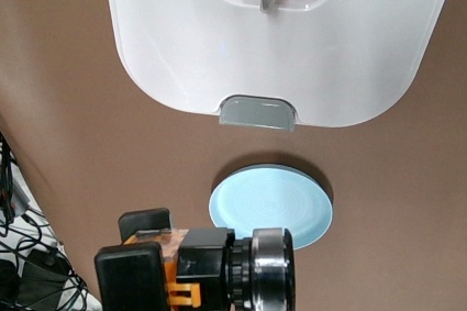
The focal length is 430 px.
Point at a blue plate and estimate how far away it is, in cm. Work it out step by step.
Pixel: (263, 196)
Opposite edges: (212, 193), (332, 214)
Apparent size = √((332 - 212)² + (214 - 193)²) = 122 px
Real size ≈ 18.2 cm
Depth = focal length × real size / apparent size = 430 × 18.2 / 122 = 64.1 cm
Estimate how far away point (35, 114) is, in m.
0.595
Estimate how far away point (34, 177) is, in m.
0.685
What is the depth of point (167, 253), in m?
0.251
